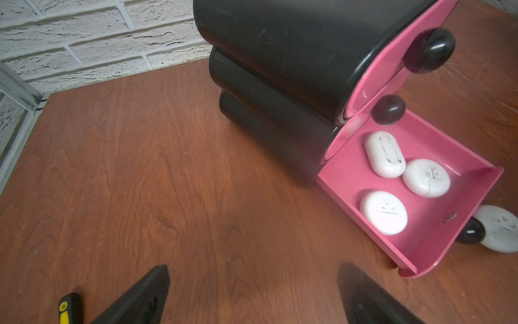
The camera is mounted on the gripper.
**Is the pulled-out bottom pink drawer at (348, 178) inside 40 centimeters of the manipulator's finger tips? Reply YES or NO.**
YES.

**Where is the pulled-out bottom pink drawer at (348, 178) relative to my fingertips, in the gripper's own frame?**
Right 13.3 centimeters, down 4.4 centimeters, forward 16.2 centimeters.

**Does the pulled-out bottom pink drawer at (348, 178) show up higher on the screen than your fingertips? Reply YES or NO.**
YES.

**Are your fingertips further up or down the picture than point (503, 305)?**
Up.

